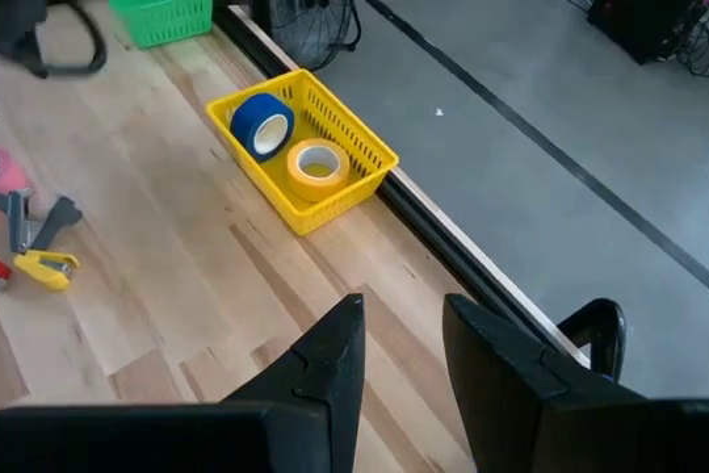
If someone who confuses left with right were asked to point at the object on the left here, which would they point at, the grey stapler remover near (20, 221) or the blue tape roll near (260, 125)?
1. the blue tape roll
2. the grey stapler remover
1
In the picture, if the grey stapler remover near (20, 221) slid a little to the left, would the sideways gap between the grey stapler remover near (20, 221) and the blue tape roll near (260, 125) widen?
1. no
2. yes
2
